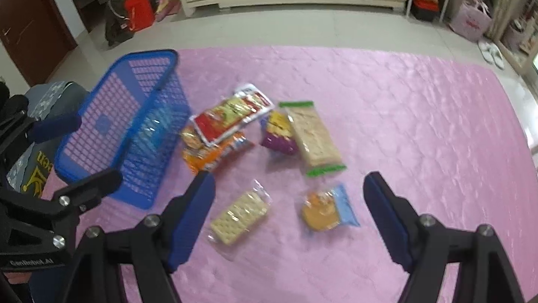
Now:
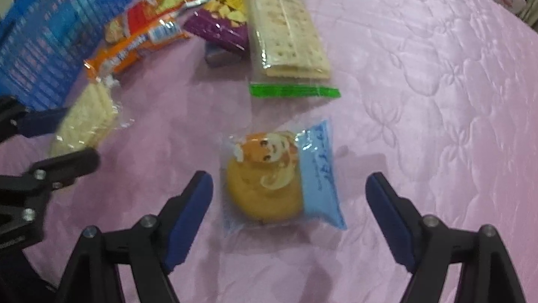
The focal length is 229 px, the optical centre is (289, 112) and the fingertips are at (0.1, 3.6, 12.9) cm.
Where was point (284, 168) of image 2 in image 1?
[329, 205]
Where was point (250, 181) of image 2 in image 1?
[315, 214]
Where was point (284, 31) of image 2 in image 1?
[314, 140]
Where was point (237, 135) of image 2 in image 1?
[301, 195]
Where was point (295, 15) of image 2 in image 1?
[315, 127]
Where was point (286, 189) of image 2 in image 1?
[331, 214]
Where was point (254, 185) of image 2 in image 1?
[317, 215]
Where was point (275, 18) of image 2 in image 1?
[308, 132]
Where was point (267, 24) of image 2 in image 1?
[305, 138]
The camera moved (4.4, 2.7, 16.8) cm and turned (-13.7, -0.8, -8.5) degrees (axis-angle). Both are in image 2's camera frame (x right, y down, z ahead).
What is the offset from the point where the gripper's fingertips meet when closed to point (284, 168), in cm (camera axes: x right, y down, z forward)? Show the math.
In image 1: (329, 205)
Lens distortion: too large to triangulate
Depth by eye ≈ 12.2 cm
Right of the camera = (x − centre x) × depth / focal length = (284 − 289) × 12.2 / 229 = -0.3 cm
Down from the camera = (y − centre y) × depth / focal length = (168 − 112) × 12.2 / 229 = 3.0 cm
From the fingertips = (right, down, depth) − fingertips = (-0.3, 3.0, 12.2) − (0.1, 3.6, 12.9) = (-0.4, -0.6, -0.7) cm
Between the fingers? yes
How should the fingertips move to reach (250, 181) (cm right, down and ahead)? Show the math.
In image 1: (315, 214)
Lens distortion: small
With the camera's turn undone = (315, 214) rotated by (13.7, 0.8, 8.5) degrees = (306, 157)
Shift in x = 306 − 250 = 56 px
Pixels from centre = 306 − 289 = 17 px
Depth = (focal length × move right − pixels from centre × move ahead) / shift = (229 × 4.4 − 17 × 16.8) / 56 = (1007.6 − 285.6) / 56 = 722 / 56 = 12.9 cm
Right of the camera ≈ -2.3 cm
Down from the camera ≈ 4.1 cm
From the fingertips = (right, down, depth) − fingertips = (-2.3, 4.1, 12.9) − (0.1, 3.6, 12.9) = (-2.4, 0.5, 0.0) cm
Between the fingers? maybe
